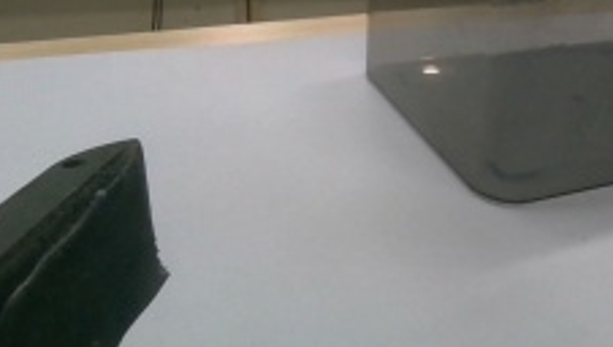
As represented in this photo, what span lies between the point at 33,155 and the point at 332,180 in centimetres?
14.2

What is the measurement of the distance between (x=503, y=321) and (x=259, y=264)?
0.09 meters

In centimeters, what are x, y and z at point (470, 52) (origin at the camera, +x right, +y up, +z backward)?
(7.0, 5.1, -24.1)

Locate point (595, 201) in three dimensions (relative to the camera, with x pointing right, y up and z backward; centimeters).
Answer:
(13.0, -1.3, -25.4)

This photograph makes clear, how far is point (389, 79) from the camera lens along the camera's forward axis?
0.33 m

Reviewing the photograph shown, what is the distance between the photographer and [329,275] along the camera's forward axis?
22.1cm

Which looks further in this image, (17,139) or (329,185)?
(17,139)

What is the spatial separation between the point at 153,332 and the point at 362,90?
196 millimetres

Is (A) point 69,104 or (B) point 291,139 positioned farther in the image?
(A) point 69,104

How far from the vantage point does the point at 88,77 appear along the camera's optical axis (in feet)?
1.19

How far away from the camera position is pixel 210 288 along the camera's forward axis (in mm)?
216

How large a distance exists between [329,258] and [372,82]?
0.16 metres

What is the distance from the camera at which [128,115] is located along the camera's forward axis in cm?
32.3

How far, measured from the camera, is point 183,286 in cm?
21.7

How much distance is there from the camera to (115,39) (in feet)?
1.56

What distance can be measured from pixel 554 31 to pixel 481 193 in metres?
0.08

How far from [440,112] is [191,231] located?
12.6cm

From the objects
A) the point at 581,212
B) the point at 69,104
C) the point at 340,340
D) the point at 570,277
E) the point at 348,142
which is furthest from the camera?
the point at 69,104

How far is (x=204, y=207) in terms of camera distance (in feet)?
0.84

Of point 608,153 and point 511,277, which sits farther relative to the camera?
point 608,153

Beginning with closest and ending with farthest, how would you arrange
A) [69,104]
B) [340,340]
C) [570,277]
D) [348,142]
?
[340,340] < [570,277] < [348,142] < [69,104]

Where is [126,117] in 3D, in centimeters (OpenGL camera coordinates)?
(-9.4, 3.0, -32.1)

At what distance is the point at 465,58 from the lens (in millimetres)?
246
